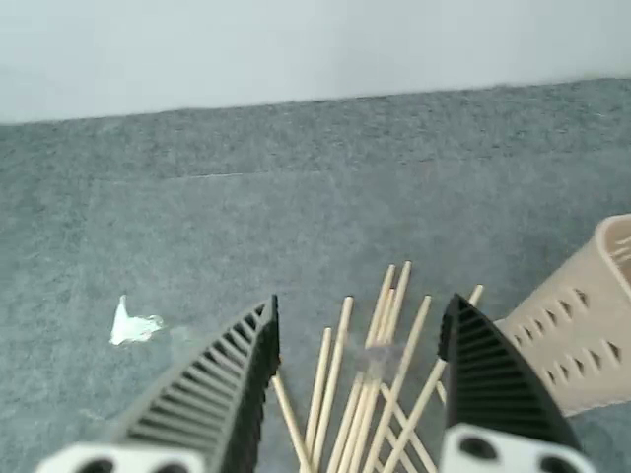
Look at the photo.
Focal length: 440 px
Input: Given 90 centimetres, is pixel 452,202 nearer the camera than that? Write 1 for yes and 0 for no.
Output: 1
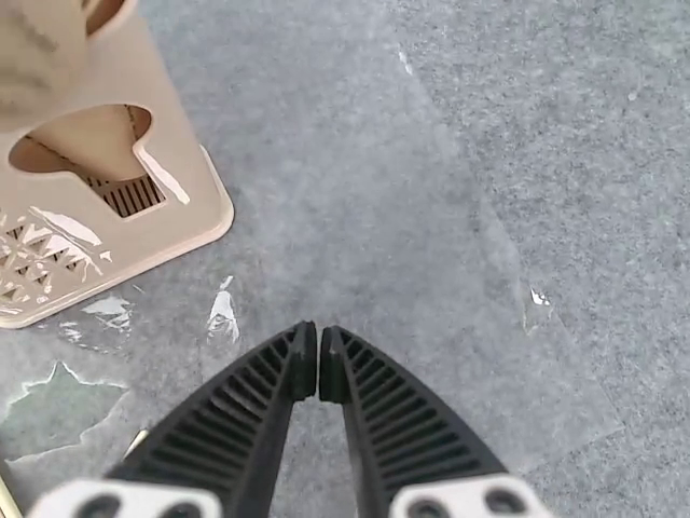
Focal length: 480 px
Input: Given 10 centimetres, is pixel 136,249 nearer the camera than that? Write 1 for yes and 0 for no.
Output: 0
